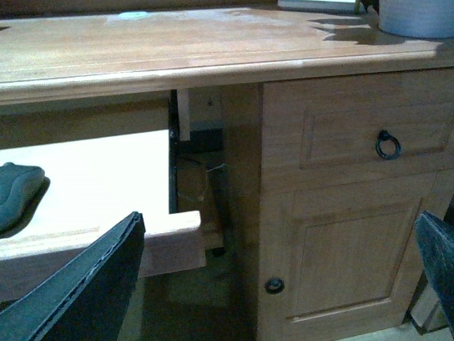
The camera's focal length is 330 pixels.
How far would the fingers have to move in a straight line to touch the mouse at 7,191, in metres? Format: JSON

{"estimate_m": 0.258}

